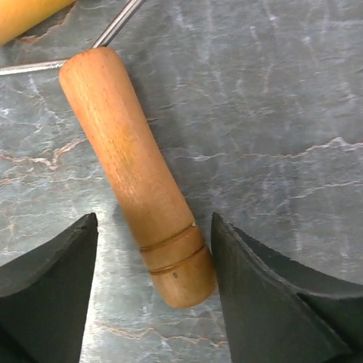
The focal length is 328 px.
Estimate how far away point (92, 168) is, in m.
0.169
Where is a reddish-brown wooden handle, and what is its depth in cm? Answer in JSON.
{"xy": [137, 170], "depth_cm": 13.8}
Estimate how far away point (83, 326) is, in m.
0.118
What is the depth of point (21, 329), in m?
0.066
